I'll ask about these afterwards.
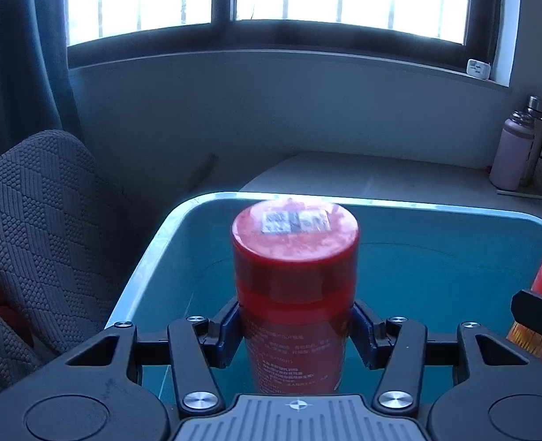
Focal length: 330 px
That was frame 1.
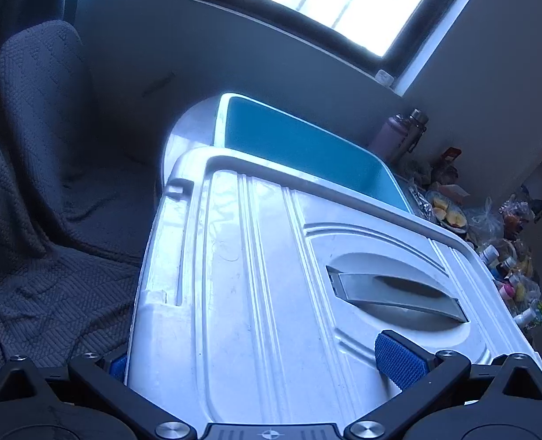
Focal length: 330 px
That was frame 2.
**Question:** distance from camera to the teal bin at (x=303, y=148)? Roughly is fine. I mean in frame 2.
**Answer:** Around 0.56m

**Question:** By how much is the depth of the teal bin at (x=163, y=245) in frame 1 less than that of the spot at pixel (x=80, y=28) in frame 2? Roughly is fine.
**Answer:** 0.60m

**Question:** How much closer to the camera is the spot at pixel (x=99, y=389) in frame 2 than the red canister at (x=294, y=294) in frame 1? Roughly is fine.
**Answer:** 0.04m

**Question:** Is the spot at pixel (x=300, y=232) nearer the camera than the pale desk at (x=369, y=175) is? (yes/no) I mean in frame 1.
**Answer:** Yes

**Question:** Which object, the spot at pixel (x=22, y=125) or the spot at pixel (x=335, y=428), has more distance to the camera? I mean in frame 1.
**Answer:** The spot at pixel (x=22, y=125)

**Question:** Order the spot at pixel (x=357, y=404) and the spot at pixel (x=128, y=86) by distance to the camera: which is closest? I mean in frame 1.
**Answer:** The spot at pixel (x=357, y=404)

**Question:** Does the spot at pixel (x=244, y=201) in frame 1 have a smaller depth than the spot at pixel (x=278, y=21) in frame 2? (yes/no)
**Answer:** Yes

